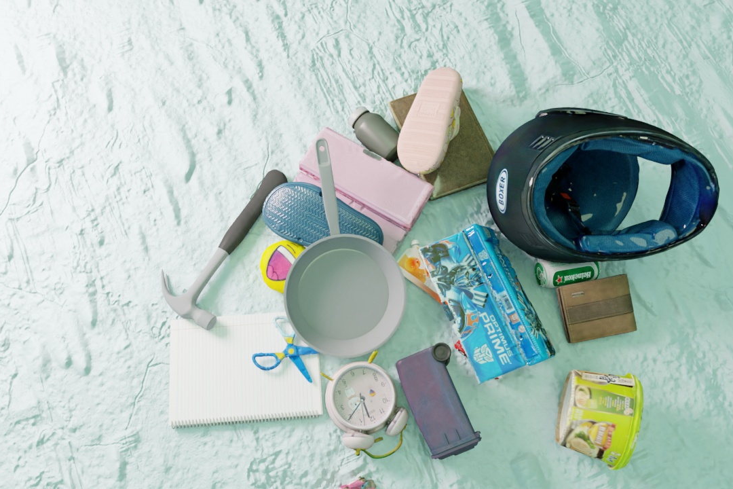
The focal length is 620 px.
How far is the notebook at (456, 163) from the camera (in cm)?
115.2
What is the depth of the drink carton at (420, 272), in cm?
107.3
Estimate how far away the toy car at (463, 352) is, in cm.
103.0
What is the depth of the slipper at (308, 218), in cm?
106.3
